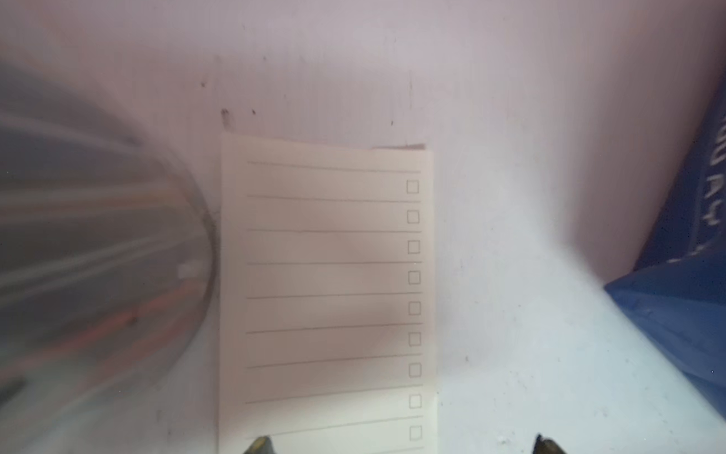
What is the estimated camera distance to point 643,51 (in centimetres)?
16.1

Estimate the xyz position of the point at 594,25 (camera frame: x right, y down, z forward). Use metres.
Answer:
(0.101, -0.082, 0.157)

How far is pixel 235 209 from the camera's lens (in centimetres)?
12.3

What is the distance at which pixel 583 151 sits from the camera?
0.15 metres

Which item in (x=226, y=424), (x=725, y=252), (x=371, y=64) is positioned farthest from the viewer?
(x=371, y=64)

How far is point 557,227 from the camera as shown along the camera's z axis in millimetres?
143

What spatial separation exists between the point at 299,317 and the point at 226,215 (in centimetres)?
3.8

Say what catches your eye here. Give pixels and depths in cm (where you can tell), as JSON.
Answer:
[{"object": "clear pen cup", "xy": [8, 238]}, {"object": "lined receipt", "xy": [327, 297], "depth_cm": 12.5}]

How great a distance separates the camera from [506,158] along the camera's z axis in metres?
0.14

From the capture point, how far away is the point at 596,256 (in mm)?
145

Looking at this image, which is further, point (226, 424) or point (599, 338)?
point (599, 338)

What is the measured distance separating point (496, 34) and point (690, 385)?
164 millimetres

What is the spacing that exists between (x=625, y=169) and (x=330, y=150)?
0.413ft

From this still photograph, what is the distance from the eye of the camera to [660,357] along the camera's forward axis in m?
0.14

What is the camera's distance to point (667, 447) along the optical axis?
0.14 metres

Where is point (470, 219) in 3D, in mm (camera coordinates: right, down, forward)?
(41, -2, 137)

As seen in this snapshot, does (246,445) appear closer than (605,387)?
Yes

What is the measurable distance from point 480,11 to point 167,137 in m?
0.12
